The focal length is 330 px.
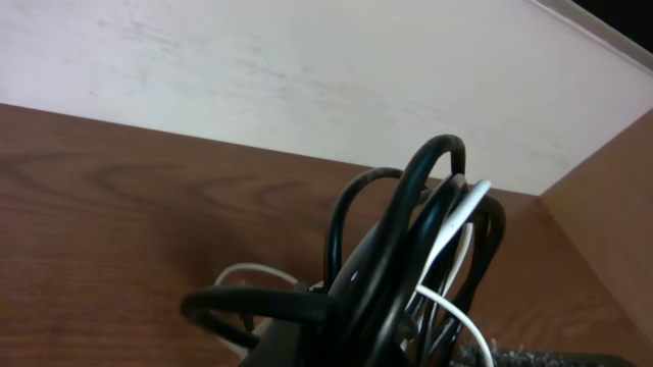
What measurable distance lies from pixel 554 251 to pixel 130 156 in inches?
34.52

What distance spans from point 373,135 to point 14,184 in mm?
489

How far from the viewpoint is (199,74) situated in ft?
1.424

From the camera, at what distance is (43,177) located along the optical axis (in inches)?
14.51

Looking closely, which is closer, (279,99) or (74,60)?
(74,60)

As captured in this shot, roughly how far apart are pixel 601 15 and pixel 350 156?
0.494 meters

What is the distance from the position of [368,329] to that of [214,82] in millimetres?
445

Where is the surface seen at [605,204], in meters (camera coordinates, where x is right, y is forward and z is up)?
(0.654, 0.775, -0.048)

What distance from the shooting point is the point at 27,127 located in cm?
39.8

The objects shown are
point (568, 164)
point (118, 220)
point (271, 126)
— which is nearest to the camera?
point (118, 220)

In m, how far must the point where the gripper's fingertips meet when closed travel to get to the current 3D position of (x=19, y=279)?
0.354

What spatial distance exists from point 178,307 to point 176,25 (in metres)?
0.315

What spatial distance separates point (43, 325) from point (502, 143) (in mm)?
770

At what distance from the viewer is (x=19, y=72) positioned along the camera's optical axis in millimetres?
384

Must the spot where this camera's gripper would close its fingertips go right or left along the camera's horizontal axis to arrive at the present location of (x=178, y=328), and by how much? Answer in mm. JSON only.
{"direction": "left", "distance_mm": 151}

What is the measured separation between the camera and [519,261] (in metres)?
0.674

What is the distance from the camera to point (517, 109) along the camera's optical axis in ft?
2.056

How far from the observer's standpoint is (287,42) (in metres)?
0.426

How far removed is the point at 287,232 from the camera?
467mm

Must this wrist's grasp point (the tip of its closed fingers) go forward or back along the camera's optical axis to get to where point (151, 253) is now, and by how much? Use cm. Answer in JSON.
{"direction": "forward", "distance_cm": 27.2}

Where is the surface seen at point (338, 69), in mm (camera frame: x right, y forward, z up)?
(13, 475, 164)

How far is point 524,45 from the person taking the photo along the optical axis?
517 millimetres

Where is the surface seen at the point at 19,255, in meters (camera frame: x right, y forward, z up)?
(-0.294, 0.313, -0.068)

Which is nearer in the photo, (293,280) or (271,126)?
(293,280)

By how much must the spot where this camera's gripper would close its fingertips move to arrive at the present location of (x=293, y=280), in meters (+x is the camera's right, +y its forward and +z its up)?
(-0.044, 0.327, -0.090)

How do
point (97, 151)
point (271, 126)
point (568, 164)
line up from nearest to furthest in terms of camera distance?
point (97, 151), point (271, 126), point (568, 164)

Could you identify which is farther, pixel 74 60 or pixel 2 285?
pixel 74 60
